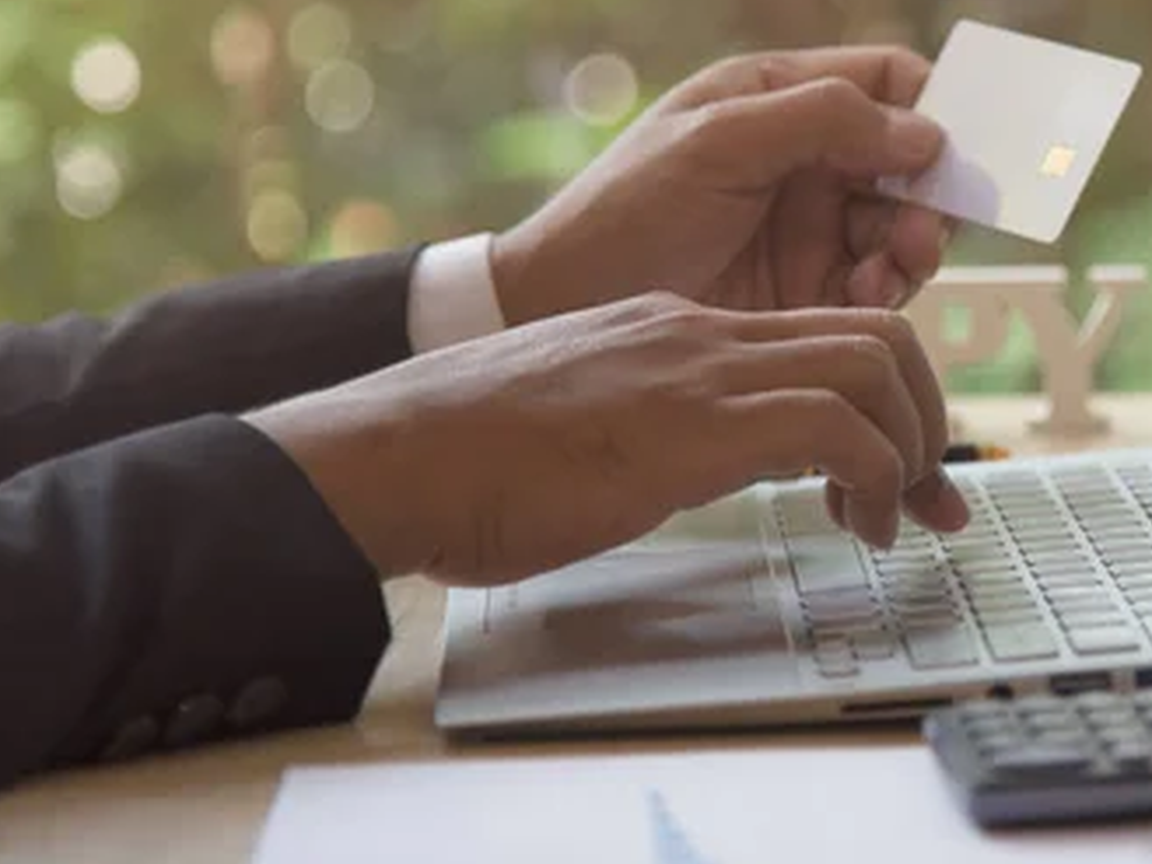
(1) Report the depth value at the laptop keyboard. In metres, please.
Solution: approx. 1.100 metres
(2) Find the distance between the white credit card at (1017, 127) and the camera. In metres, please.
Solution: approx. 1.270 metres
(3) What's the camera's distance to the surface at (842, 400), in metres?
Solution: approx. 1.054 metres
